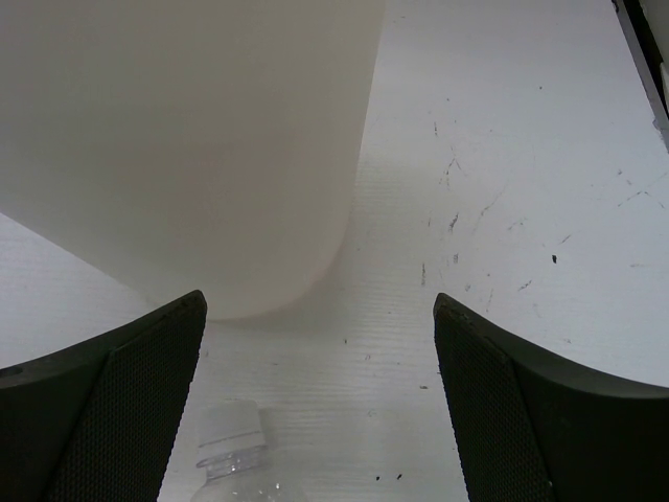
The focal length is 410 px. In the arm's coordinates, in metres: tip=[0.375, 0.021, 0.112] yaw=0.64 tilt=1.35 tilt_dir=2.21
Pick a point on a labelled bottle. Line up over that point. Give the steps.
Labelled bottle: pixel (235, 459)
Spot straight below the gripper: (326, 361)
Gap right in the image ≈ -0.048 m
Gap up in the image ≈ -0.051 m
Image right, in the arm's axes = (cos(yaw), sin(yaw)) = (cos(0.64), sin(0.64)) = (0.802, 0.597)
Image up, in the arm's axes = (-sin(yaw), cos(yaw)) = (-0.597, 0.802)
Move = gap right × image right + gap up × image up = -0.048 × (0.802, 0.597) + (-0.051) × (-0.597, 0.802) = (-0.008, -0.070) m
Target = tip + move = (0.375, 0.021) + (-0.008, -0.070) = (0.367, -0.049) m
Length of the move = √((-0.008)² + (-0.070)²) = 0.070 m
Lined up before the move (within 0.02 m)? 0.070 ≥ 0.02, so no
